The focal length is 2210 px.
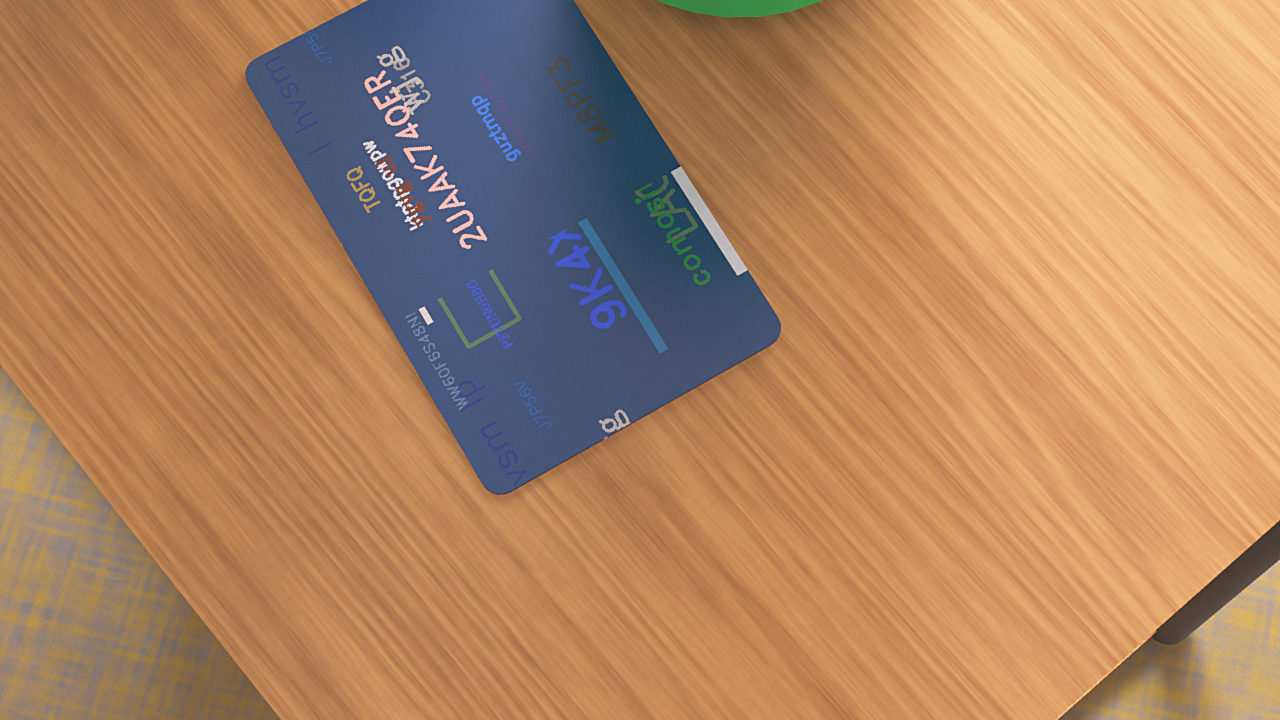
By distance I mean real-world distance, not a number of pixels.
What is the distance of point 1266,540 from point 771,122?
220 mm

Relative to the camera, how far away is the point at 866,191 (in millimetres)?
360

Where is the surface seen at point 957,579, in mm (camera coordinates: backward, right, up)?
(-340, 49, -34)

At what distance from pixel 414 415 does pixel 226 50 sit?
0.072 metres

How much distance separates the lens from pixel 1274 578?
64.4 cm

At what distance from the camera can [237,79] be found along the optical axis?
0.367 meters

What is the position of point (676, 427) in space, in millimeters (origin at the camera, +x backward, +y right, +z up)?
(-348, 6, -11)

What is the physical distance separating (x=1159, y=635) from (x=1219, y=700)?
1.00 inches

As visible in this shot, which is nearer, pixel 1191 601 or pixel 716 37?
pixel 716 37

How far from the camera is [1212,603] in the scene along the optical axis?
0.585m

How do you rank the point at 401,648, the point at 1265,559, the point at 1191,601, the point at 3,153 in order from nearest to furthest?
the point at 401,648, the point at 3,153, the point at 1265,559, the point at 1191,601

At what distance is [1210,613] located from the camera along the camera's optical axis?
0.597 m

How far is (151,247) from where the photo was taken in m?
0.357

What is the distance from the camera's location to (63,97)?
1.200 feet

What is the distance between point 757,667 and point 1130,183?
0.331ft

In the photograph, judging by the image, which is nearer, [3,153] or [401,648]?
[401,648]

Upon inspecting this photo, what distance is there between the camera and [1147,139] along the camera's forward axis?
363 millimetres

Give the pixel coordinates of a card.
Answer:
(512, 221)
